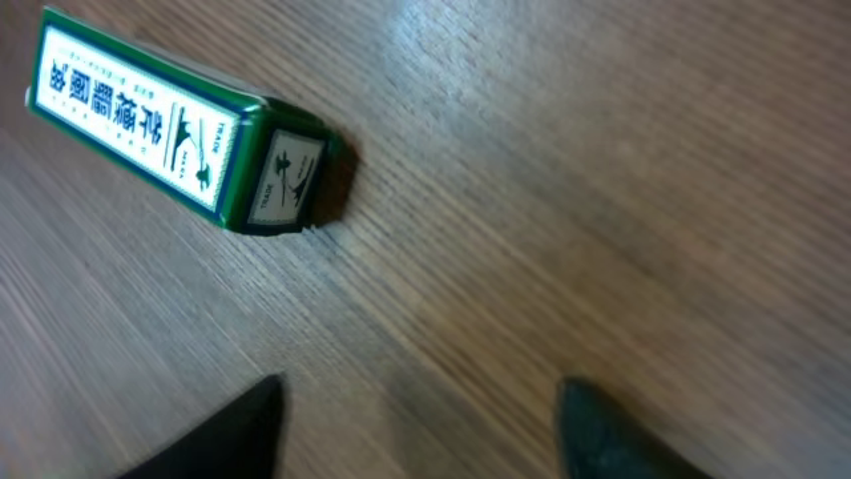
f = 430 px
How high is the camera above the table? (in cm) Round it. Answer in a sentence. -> The camera is at 10 cm.
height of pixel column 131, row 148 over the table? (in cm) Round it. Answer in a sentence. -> Its height is 3 cm.
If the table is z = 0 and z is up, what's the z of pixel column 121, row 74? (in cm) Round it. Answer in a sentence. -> It's 3 cm up.
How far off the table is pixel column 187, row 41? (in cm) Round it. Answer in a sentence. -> It's 0 cm up.
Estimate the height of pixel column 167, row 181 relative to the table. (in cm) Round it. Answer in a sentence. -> It's 3 cm up.
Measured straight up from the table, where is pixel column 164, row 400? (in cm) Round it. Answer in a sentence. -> It's 0 cm up.
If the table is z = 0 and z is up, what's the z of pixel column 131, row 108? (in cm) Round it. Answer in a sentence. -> Its height is 3 cm.
